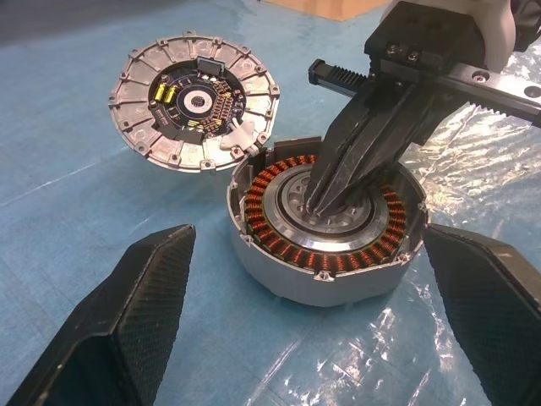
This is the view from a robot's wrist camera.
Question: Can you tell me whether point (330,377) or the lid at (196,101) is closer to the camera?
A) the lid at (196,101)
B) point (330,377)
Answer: B

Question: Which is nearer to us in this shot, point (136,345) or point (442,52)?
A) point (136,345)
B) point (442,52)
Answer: A

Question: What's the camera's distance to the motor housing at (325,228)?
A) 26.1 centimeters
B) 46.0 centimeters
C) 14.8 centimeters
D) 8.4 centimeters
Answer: C

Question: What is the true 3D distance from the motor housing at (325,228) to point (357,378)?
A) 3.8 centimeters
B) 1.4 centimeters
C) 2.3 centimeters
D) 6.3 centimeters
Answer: D

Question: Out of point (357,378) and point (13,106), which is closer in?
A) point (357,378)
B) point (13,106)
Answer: A

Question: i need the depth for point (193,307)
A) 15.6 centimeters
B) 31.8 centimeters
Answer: A

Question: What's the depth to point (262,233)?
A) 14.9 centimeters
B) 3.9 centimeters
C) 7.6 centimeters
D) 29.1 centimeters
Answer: A

